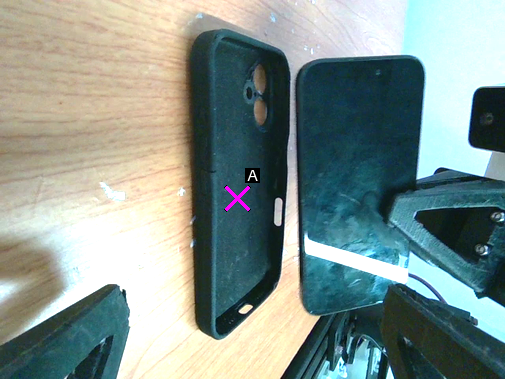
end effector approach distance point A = 78 mm
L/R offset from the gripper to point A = 9 mm left
